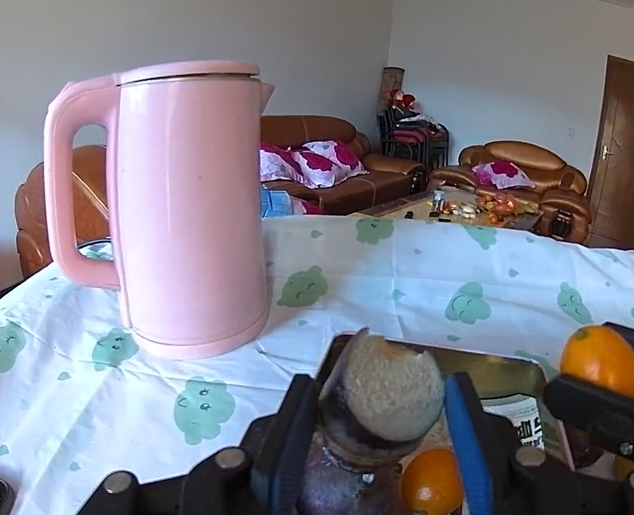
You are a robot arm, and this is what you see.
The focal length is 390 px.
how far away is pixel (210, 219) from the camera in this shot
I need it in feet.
Along the camera's viewing axis, pixel (210, 219) is 0.9 ft out.

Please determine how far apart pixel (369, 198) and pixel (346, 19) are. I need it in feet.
The distance separating pixel (369, 198) and pixel (346, 19) is roughly 7.2 ft.

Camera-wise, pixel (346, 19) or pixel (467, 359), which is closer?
Comparing pixel (346, 19) with pixel (467, 359), the nearer to the camera is pixel (467, 359).

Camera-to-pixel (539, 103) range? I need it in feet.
Relative to the camera, pixel (539, 103) sits at a depth of 11.4 ft.

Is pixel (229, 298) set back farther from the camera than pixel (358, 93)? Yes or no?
No

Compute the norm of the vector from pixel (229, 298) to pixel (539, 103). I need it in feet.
The direct distance between pixel (229, 298) and pixel (539, 103) works out to 14.3 ft.

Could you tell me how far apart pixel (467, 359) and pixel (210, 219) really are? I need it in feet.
Between pixel (467, 359) and pixel (210, 219), the distance is 0.7 ft.

